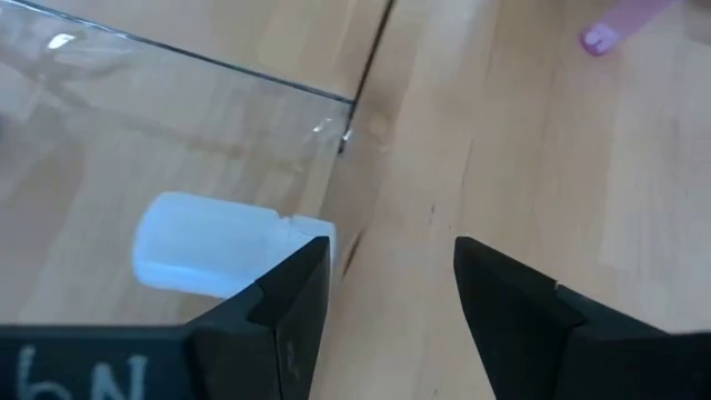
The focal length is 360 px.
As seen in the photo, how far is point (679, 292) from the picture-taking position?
22.0 cm

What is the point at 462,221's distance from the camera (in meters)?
0.209

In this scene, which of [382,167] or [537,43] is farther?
[537,43]

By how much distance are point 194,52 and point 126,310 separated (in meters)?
0.148

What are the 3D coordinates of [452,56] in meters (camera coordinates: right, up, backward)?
(0.064, 0.094, -0.235)

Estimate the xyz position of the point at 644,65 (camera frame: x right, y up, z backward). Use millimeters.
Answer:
(211, 98, -259)

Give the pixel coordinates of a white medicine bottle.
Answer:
(206, 250)

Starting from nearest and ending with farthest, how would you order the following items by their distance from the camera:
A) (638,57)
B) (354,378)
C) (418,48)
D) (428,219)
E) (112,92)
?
(112,92) → (354,378) → (428,219) → (418,48) → (638,57)

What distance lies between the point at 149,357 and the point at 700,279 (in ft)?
1.002

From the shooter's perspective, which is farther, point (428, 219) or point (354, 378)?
point (428, 219)

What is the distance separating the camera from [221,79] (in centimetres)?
16.0

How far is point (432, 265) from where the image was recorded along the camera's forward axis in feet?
0.657

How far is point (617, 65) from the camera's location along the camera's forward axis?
0.838 feet

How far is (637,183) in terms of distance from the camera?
23.4 centimetres

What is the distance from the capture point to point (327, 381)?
0.178 meters

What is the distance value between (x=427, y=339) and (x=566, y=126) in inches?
6.50

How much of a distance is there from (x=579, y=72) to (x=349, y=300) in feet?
0.724

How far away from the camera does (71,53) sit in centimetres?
15.1
